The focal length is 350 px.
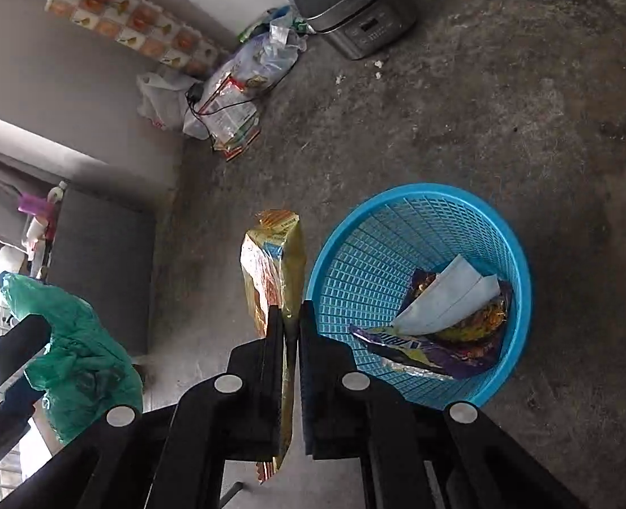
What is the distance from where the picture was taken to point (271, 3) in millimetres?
1062

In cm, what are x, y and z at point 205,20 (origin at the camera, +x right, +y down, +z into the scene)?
(-41.5, -93.3, 111.5)

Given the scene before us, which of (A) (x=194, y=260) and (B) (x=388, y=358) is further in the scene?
(A) (x=194, y=260)

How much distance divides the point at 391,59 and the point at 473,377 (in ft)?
2.189

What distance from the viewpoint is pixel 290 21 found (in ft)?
2.949

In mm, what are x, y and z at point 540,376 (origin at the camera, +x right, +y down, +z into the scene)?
(315, 172, 384)

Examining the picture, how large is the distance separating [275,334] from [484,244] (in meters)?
0.345

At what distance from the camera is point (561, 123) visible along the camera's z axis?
1.387 feet

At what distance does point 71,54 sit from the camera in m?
0.934

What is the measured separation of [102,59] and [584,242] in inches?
61.95

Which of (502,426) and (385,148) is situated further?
(385,148)

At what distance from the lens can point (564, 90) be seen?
42.1 centimetres

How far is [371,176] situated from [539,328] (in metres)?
0.415

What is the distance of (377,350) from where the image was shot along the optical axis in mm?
386

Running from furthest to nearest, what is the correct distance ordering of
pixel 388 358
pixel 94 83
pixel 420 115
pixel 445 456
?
1. pixel 94 83
2. pixel 420 115
3. pixel 388 358
4. pixel 445 456

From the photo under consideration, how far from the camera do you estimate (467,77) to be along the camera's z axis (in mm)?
555

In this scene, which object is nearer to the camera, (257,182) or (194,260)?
(257,182)

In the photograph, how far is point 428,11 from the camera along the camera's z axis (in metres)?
0.642

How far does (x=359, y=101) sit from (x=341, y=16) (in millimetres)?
201

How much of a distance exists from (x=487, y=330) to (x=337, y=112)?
58.9 cm

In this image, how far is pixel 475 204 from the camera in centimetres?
29.6

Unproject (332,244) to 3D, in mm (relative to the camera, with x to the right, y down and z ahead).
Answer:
(23, -12, 406)

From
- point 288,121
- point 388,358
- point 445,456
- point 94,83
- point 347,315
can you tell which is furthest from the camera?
point 94,83
